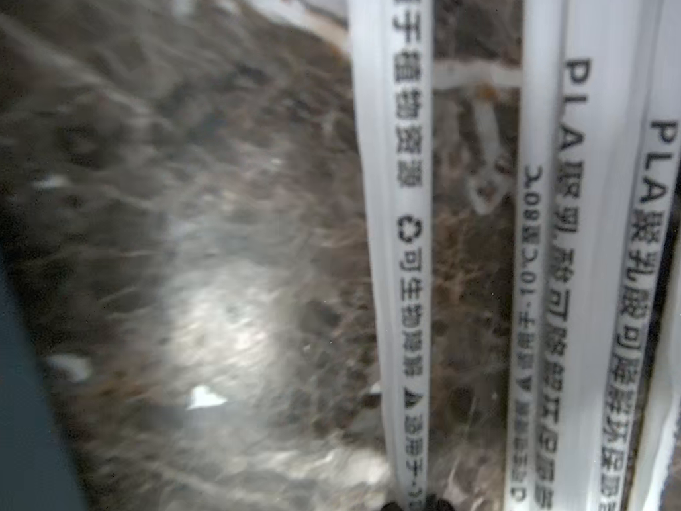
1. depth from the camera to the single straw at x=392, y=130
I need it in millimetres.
80mm.
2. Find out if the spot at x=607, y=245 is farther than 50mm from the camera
yep
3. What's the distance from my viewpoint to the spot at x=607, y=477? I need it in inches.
Its depth is about 3.8in.
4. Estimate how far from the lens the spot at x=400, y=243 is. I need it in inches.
It's roughly 3.4in from the lens.
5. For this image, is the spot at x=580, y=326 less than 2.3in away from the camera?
nope
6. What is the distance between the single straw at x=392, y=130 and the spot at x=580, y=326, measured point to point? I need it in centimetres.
The distance is about 5.4cm.
